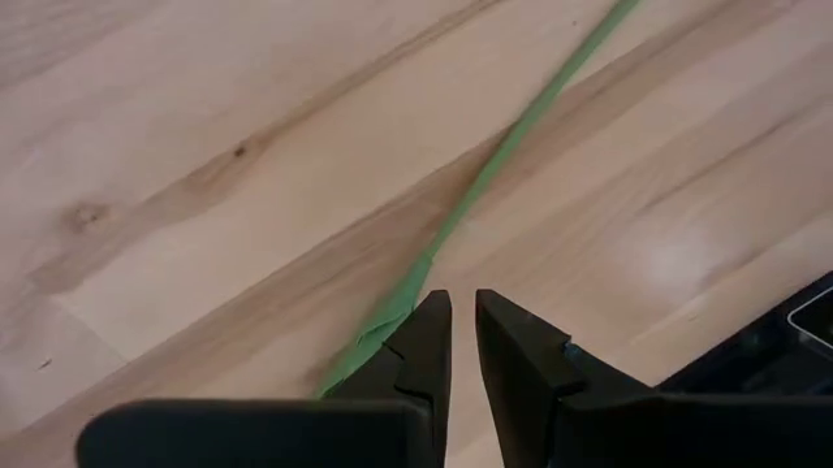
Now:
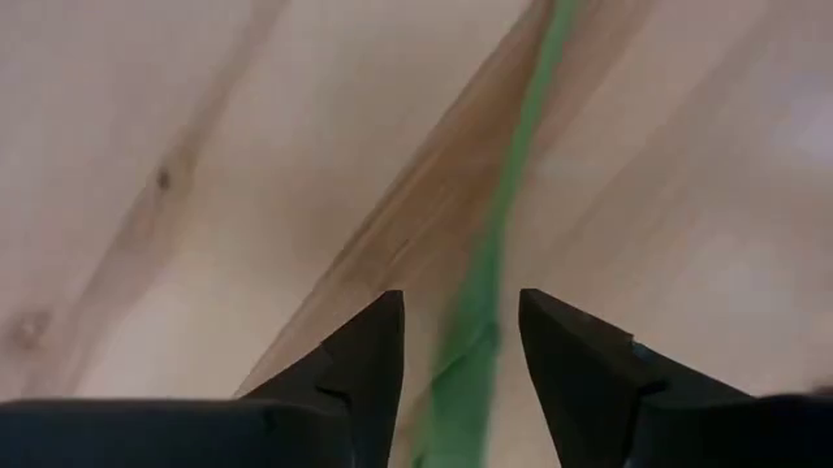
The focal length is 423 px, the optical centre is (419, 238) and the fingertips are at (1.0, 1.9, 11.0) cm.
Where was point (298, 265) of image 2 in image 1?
[300, 234]
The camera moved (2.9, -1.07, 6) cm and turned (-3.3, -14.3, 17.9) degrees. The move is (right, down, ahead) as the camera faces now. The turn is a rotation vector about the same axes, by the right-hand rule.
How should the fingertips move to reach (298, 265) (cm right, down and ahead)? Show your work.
Same point in image 1: (300, 234)
Lens distortion: small
Corrected for the turn = (300, 234) rotated by (3.3, 14.3, -17.9) degrees = (408, 230)
Shift in x = 408 - 298 = 110 px
Pixels from centre = 408 - 419 = -11 px
Depth = (focal length * move right - pixels from centre * move ahead) / shift = (423 * 2.9 - (-11) * 6) / 110 = (1226.7 - (-66)) / 110 = 1292.7 / 110 = 11.8 cm
Right of the camera = (x - centre x) * depth / focal length = (298 - 419) * 11.8 / 423 = -3.4 cm
Down from the camera = (y - centre y) * depth / focal length = (265 - 238) * 11.8 / 423 = 0.8 cm
Offset = (right, down, depth) - fingertips = (-3.4, 0.8, 11.8) - (1.0, 1.9, 11.0) = (-4.4, -1.1, 0.8) cm
Between the fingers? maybe
